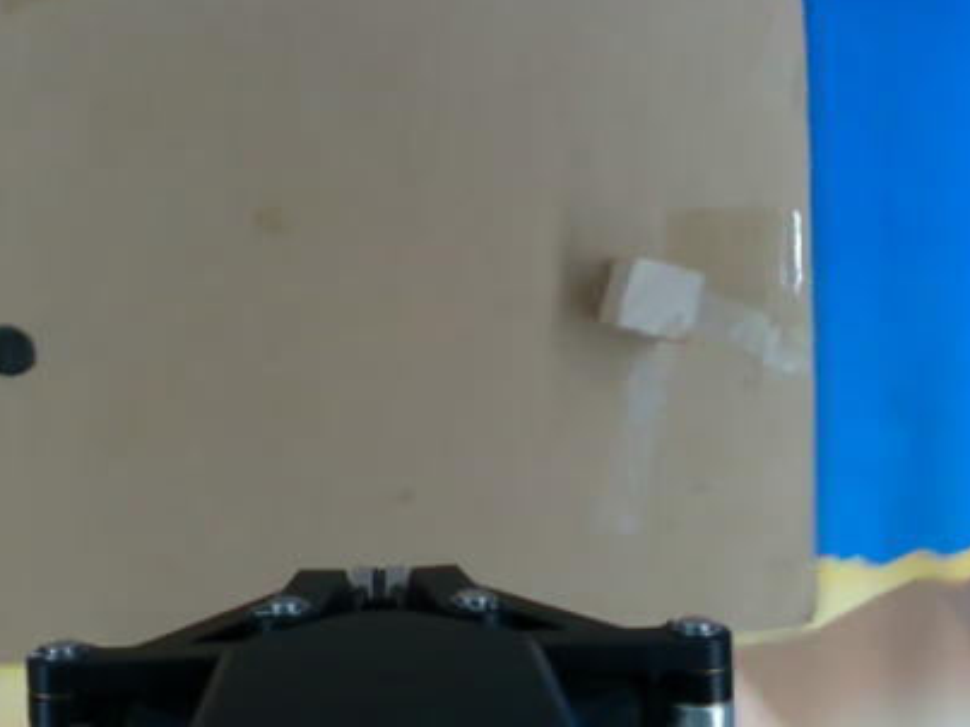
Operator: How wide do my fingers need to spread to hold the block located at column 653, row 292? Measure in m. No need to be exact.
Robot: The block located at column 653, row 292 has a width of 0.03 metres.
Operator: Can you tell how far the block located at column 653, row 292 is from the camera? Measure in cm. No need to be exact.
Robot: In this image, the depth of the block located at column 653, row 292 is roughly 46 centimetres.
